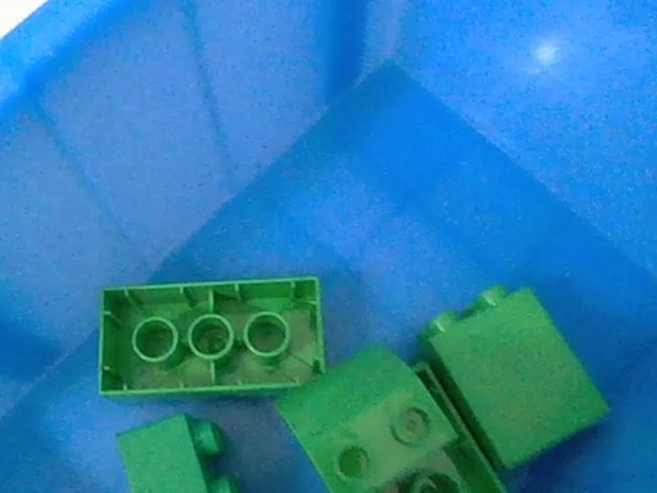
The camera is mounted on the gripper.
the spot at (x=444, y=176) camera range ... 24 cm.
depth reading for the blue bin at (x=233, y=53) ... 17 cm.
farther target (the spot at (x=508, y=391), the spot at (x=610, y=286)) ... The spot at (x=610, y=286).
nearer of the spot at (x=60, y=229) and the spot at (x=85, y=470) ... The spot at (x=60, y=229).
depth reading for the spot at (x=4, y=395) ... 20 cm.
camera range to the spot at (x=513, y=76) ... 21 cm.
